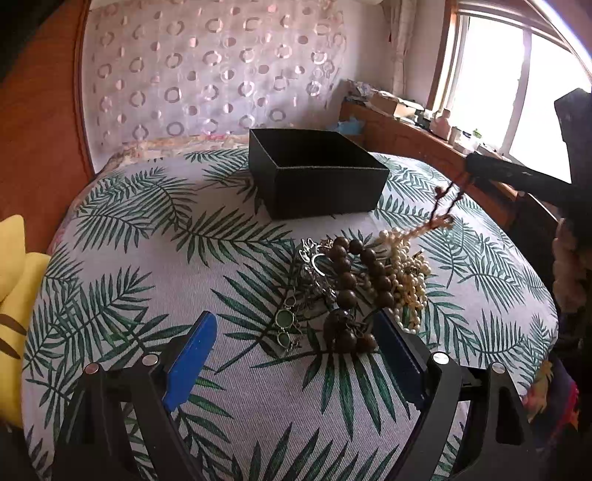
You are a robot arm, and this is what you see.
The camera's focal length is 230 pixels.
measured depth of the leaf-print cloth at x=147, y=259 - 6.4 in
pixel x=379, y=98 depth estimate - 58.4 in
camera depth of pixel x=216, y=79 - 55.0 in
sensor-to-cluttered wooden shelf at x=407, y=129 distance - 52.4 in
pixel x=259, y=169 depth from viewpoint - 9.1 in
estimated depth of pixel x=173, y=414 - 3.5 in
